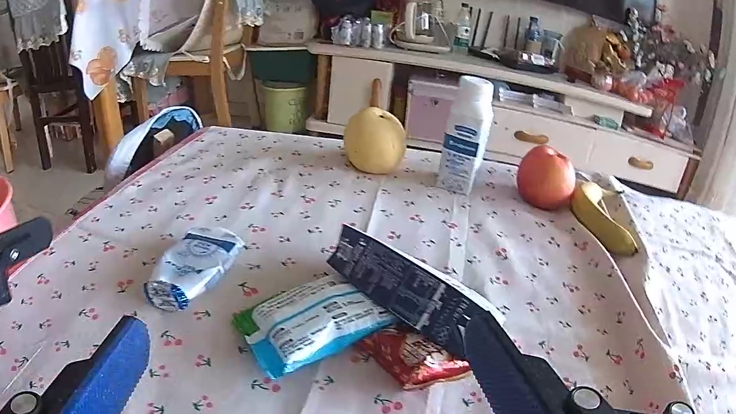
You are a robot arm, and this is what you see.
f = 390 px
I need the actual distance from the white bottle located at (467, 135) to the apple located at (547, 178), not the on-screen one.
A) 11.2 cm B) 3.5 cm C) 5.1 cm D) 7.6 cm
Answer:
A)
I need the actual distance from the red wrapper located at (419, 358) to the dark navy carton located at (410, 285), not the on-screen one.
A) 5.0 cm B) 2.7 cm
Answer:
A)
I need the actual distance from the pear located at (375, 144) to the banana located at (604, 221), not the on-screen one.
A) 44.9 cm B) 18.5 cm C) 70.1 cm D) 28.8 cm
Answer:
D)
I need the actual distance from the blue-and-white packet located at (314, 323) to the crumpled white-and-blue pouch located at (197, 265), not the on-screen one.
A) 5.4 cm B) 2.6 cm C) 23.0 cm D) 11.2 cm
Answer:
D)
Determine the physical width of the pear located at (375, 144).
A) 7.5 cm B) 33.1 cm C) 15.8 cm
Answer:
A)
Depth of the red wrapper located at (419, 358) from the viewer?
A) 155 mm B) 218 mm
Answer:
B)
